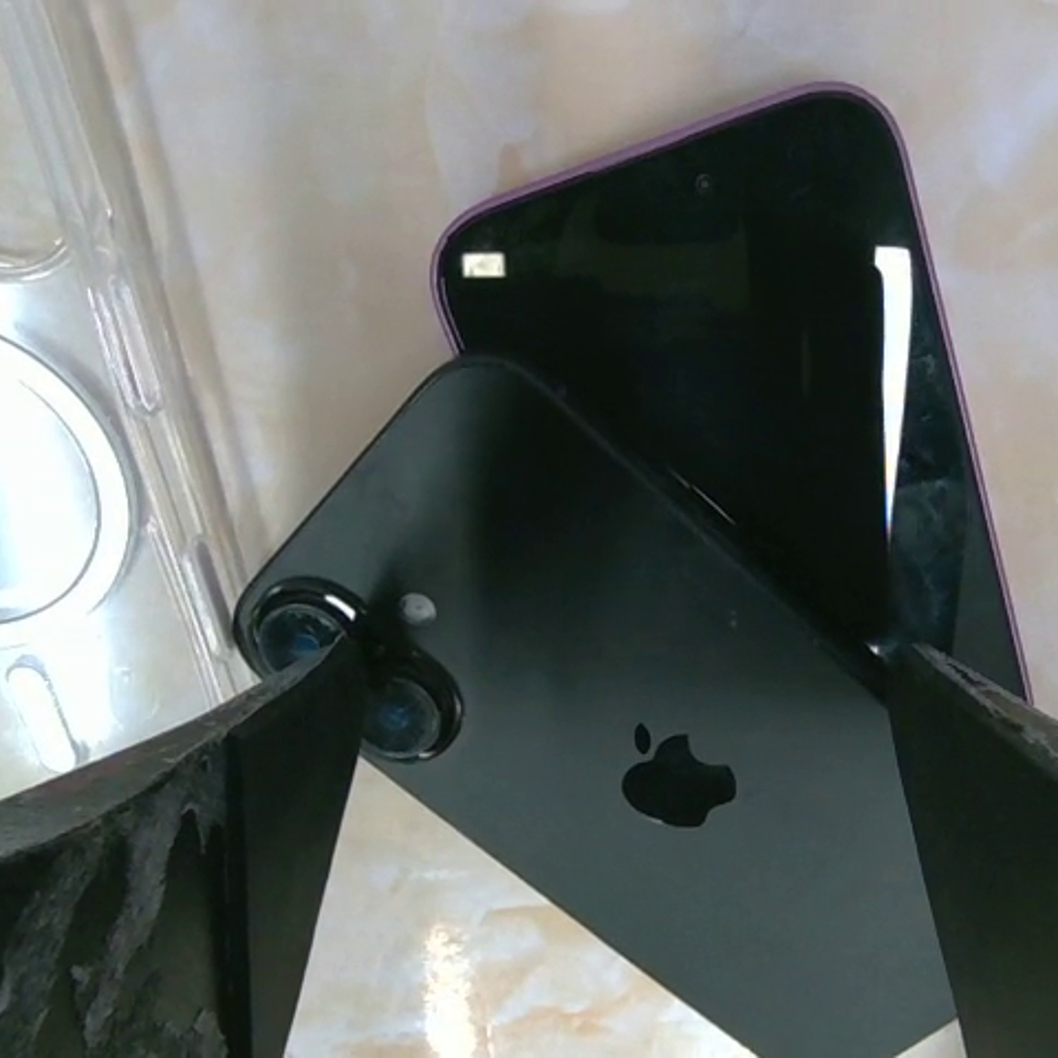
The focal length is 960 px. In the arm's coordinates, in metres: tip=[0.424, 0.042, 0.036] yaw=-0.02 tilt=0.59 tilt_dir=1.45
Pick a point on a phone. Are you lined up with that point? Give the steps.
Phone: pixel (620, 715)
Spot straight below the gripper: (624, 660)
Error right in the image ≈ -0.001 m
Error up in the image ≈ -0.010 m
Image right, in the arm's axes = (cos(yaw), sin(yaw)) = (cos(-0.02), sin(-0.02)) = (1.000, -0.020)
Image up, in the arm's axes = (-sin(yaw), cos(yaw)) = (0.020, 1.000)
Move = error right × image right + error up × image up = -0.001 × (1.000, -0.020) + (-0.010) × (0.020, 1.000) = (-0.001, -0.010) m
Goal = tip + move = (0.424, 0.042) + (-0.001, -0.010) = (0.423, 0.032) m
Distance to move = √((-0.001)² + (-0.010)²) = 0.010 m
Lined up (within 0.02 m)? 0.010 < 0.02, so yes
